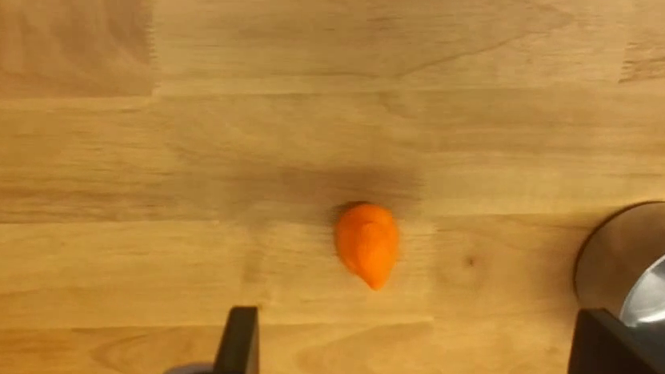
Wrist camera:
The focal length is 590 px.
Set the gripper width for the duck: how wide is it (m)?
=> I'd put it at 0.040 metres.
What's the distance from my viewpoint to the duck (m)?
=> The camera is 0.338 metres from the duck.
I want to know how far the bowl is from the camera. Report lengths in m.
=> 0.335 metres, roughly.
